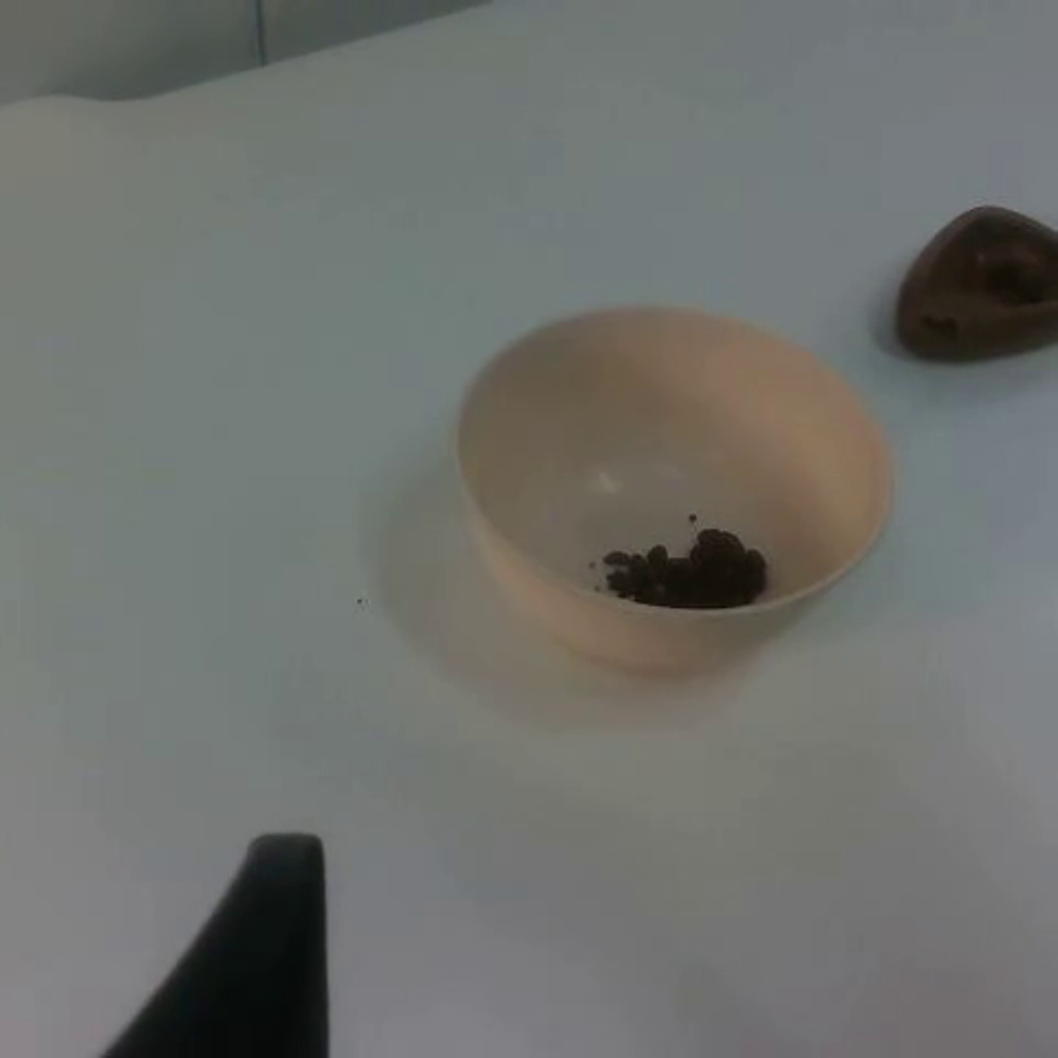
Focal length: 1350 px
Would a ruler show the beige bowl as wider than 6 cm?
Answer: Yes.
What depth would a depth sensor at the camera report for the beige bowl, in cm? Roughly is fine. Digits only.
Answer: 53
